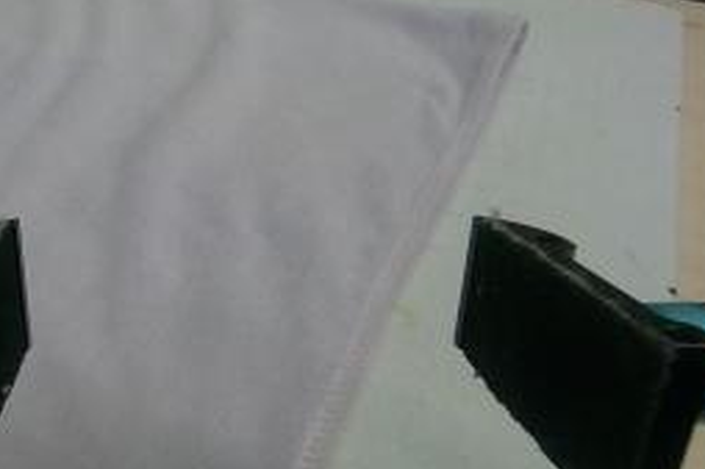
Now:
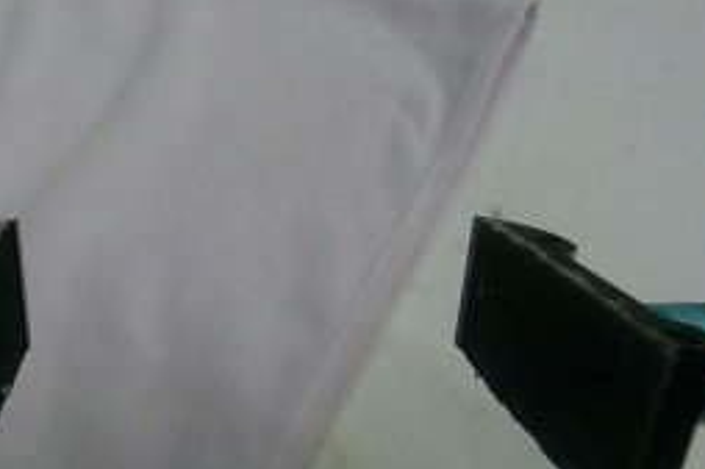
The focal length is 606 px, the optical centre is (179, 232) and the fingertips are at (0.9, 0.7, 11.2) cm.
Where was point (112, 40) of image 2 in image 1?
[182, 31]
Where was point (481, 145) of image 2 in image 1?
[492, 121]
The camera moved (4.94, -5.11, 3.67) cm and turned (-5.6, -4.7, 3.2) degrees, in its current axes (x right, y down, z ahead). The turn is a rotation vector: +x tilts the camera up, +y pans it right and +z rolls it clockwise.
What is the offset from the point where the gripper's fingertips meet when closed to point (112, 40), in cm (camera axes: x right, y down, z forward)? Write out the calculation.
In image 1: (182, 31)
Lens distortion: small
With the camera's turn undone = (182, 31) rotated by (5.6, 4.7, -3.2) degrees = (220, -39)
Disparity in x = 220 - 112 = 108 px
Pixels from centre = 220 - 179 = 41 px
Depth = (focal length · move right - pixels from centre · move ahead) / disparity = (606 · 4.94 - 41 · 3.67) / 108 = (2993.64 - 150.47) / 108 = 2843.17 / 108 = 26.3 cm
Right of the camera = (x - centre x) · depth / focal length = (112 - 179) · 26.3 / 606 = -2.9 cm
Down from the camera = (y - centre y) · depth / focal length = (40 - 232) · 26.3 / 606 = -8.3 cm
From the fingertips = (right, down, depth) - fingertips = (-2.9, -8.3, 26.3) - (0.9, 0.7, 11.2) = (-3.8, -9.0, 15.1) cm
Between the fingers? no
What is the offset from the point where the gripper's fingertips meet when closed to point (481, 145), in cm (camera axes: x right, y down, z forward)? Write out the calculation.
In image 1: (492, 121)
Lens distortion: small
With the camera's turn undone = (492, 121) rotated by (5.6, 4.7, -3.2) degrees = (558, 31)
Disparity in y = 31 - 145 = -114 px
Pixels from centre = 31 - 232 = -201 px
Depth = (focal length · move down - pixels from centre · move ahead) / disparity = (606 · (-5.11) - (-201) · 3.67) / (-114) = (-3096.66 - (-737.67)) / (-114) = -2358.99 / (-114) = 20.7 cm
Right of the camera = (x - centre x) · depth / focal length = (481 - 179) · 20.7 / 606 = 10.3 cm
Down from the camera = (y - centre y) · depth / focal length = (145 - 232) · 20.7 / 606 = -3.0 cm
From the fingertips = (right, down, depth) - fingertips = (10.3, -3.0, 20.7) - (0.9, 0.7, 11.2) = (9.4, -3.7, 9.5) cm
Between the fingers? no
